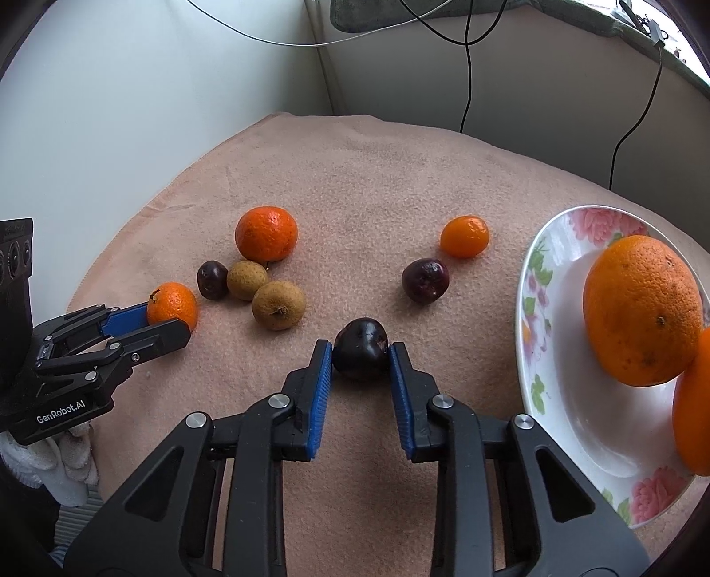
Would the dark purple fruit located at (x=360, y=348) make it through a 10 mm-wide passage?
No.

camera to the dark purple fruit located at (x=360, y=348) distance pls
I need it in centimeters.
11 cm or so.

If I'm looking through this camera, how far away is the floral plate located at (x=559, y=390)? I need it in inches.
3 in or so.

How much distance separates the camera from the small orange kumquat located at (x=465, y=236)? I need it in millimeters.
Roughly 138 mm from the viewpoint.

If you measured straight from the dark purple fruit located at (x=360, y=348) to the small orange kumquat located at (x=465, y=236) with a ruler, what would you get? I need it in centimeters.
About 8 cm, straight-line.

